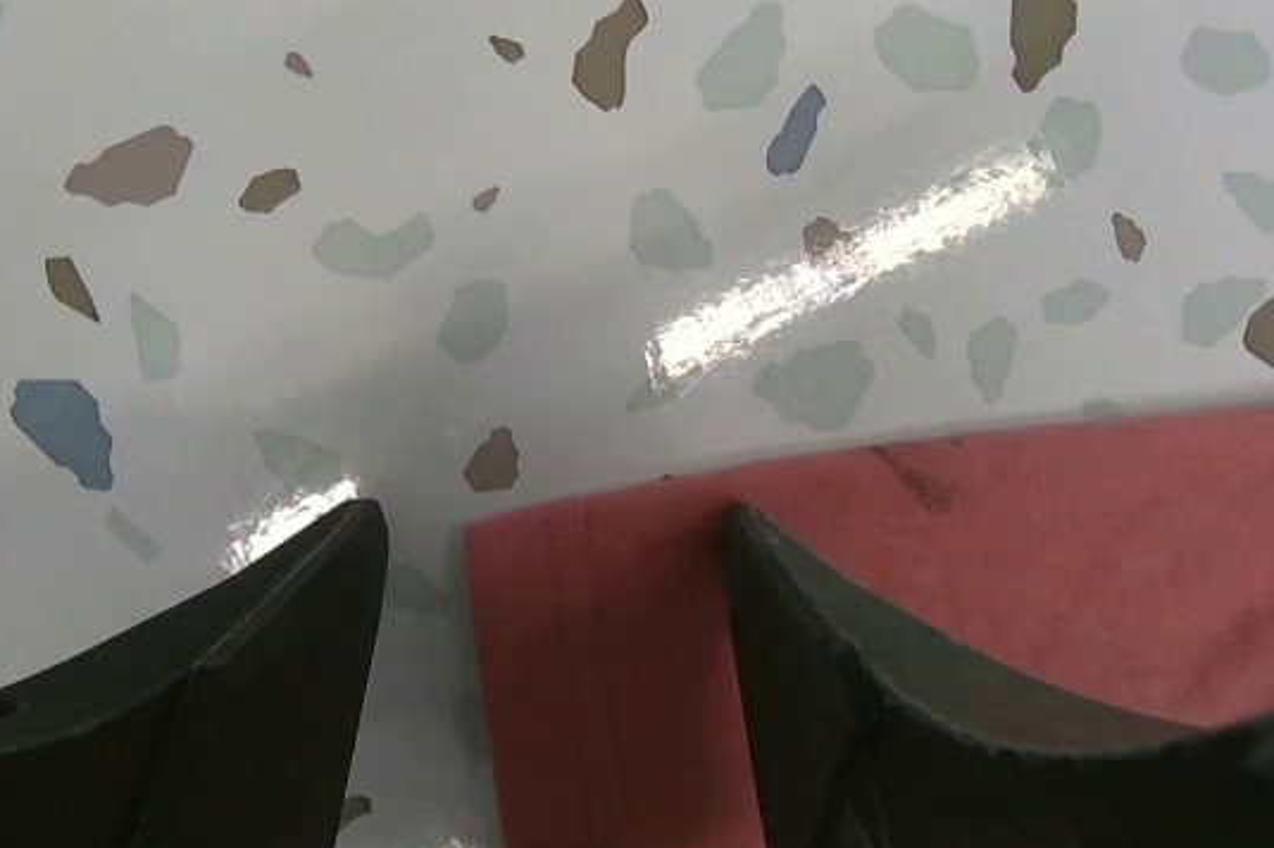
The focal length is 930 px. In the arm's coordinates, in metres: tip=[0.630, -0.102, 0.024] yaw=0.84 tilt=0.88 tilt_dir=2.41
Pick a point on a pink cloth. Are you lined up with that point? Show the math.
Pink cloth: pixel (1156, 563)
Going straight down, the gripper lands at: (553, 516)
Gap right in the picture ≈ 0.102 m
Gap up in the picture ≈ -0.009 m
Picture right, in the arm's axes = (cos(yaw), sin(yaw)) = (cos(0.84), sin(0.84)) = (0.667, 0.745)
Picture up, in the arm's axes = (-sin(yaw), cos(yaw)) = (-0.745, 0.667)
Move = gap right × picture right + gap up × picture up = 0.102 × (0.667, 0.745) + (-0.009) × (-0.745, 0.667) = (0.075, 0.070) m
Goal = tip + move = (0.630, -0.102) + (0.075, 0.070) = (0.705, -0.032) m
Length of the move = √(0.075² + 0.070²) = 0.103 m
Lined up (within 0.02 m)? 0.103 ≥ 0.02, so no
